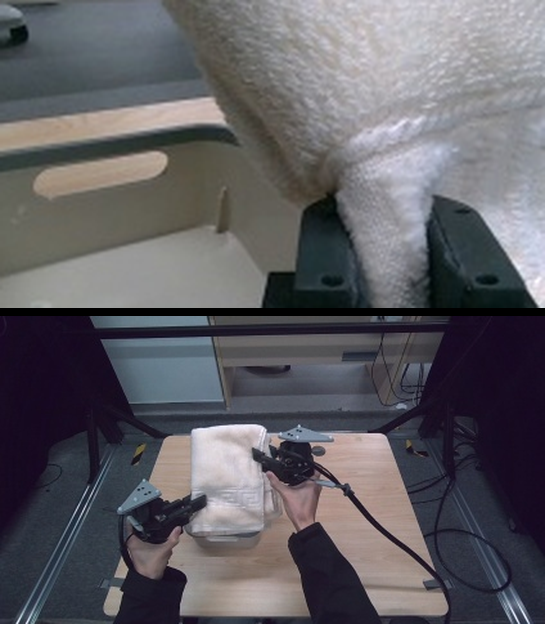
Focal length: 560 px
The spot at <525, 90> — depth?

11.3 centimetres.

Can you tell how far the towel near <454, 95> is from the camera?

10.1 centimetres.

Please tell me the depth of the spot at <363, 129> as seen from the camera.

9.4 centimetres.

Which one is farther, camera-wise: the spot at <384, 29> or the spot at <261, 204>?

The spot at <261, 204>.

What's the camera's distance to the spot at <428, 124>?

9.7 centimetres.

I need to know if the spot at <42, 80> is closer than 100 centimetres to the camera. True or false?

False.

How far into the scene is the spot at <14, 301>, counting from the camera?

35.3 centimetres.

